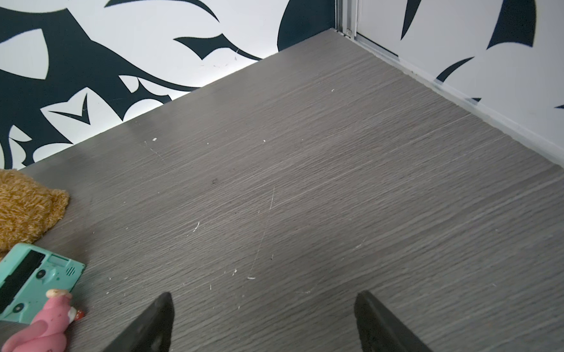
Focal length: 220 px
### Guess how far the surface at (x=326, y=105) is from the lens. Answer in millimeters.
Around 323 mm

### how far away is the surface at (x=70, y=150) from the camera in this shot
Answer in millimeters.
Around 414 mm

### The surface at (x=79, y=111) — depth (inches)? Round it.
Around 17 in

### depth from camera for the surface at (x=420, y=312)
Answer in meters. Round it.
Around 0.16 m

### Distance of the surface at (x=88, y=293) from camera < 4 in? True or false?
False

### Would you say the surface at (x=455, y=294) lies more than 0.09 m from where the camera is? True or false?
True

